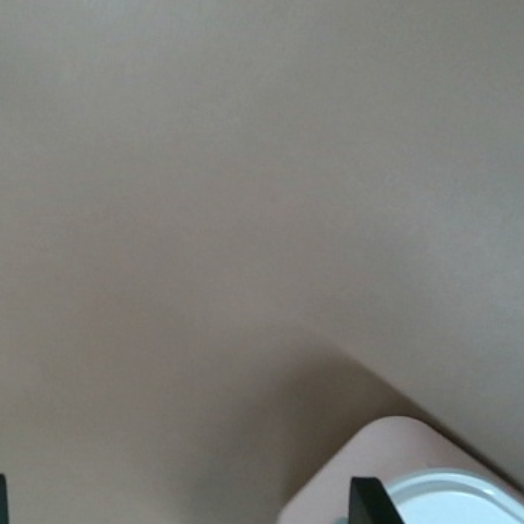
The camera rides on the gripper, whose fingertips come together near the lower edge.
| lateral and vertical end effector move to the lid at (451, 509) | right: 177 mm / down: 115 mm |
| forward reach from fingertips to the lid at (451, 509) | 234 mm |
